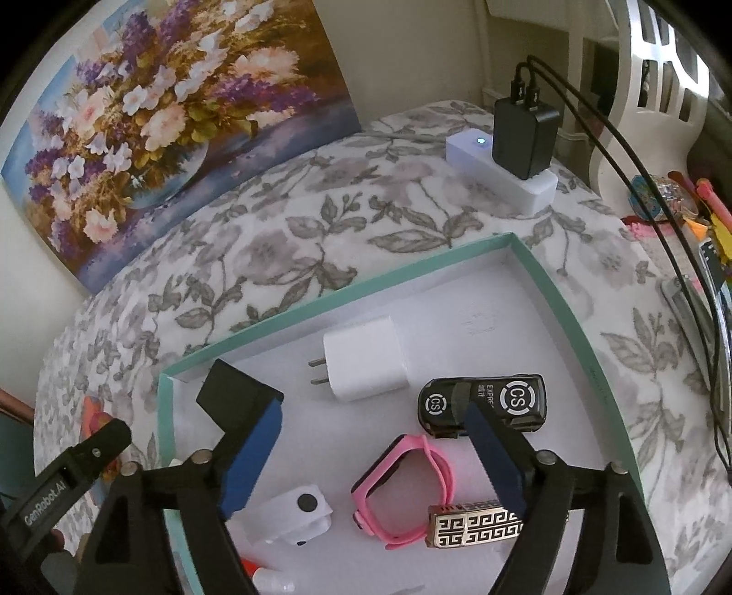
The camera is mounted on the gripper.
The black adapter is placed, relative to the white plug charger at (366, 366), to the right in this shot.
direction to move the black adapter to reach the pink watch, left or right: left
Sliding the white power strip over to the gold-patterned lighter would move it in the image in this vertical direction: down.
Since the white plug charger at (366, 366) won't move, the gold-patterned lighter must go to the left in the image to meet it.
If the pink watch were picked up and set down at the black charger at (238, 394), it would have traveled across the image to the left.
